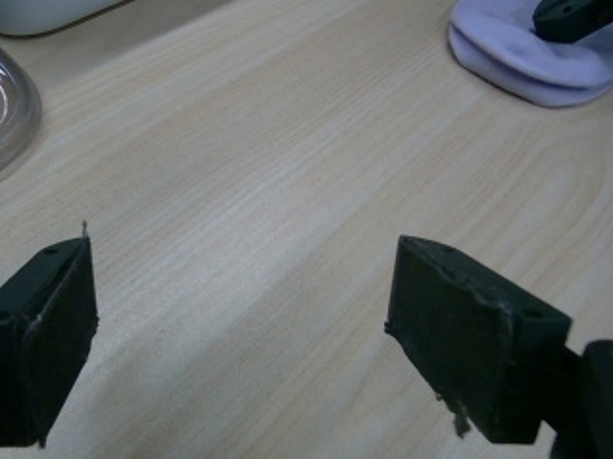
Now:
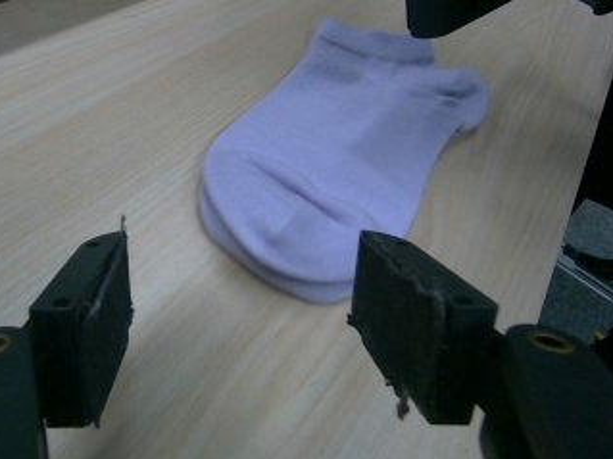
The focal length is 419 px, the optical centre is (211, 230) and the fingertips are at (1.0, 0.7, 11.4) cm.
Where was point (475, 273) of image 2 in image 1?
out of view
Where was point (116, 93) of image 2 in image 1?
[284, 51]
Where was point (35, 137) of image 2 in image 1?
[223, 88]
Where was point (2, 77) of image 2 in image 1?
[191, 40]
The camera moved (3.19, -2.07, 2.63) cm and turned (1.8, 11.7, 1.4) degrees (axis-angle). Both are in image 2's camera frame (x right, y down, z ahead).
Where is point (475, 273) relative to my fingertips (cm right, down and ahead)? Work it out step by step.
In image 1: out of view, so can't triangulate
Depth ≈ 17.3 cm
Right of the camera = (x - centre x) · depth / focal length = (475 - 211) · 17.3 / 419 = 10.9 cm
Down from the camera = (y - centre y) · depth / focal length = (273 - 230) · 17.3 / 419 = 1.8 cm
From the fingertips = (right, down, depth) - fingertips = (10.9, 1.8, 17.3) - (1.0, 0.7, 11.4) = (9.9, 1.1, 5.9) cm
Would the fingertips close on that exact spot? no
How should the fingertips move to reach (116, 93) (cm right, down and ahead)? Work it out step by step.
In image 1: (284, 51)
Lens distortion: small
Corrected for the turn = (284, 51) rotated by (-1.8, -11.7, -1.4) degrees = (193, 68)
Disparity in x = 193 - 116 = 77 px
Pixels from centre = 193 - 211 = -18 px
Depth = (focal length · move right - pixels from centre · move ahead) / disparity = (419 · 3.19 - (-18) · 2.63) / 77 = (1336.61 - (-47.34)) / 77 = 1383.95 / 77 = 18.0 cm
Right of the camera = (x - centre x) · depth / focal length = (116 - 211) · 18.0 / 419 = -4.1 cm
Down from the camera = (y - centre y) · depth / focal length = (93 - 230) · 18.0 / 419 = -5.9 cm
From the fingertips = (right, down, depth) - fingertips = (-4.1, -5.9, 18.0) - (1.0, 0.7, 11.4) = (-5.1, -6.6, 6.6) cm
Would the fingertips close on that exact spot? no
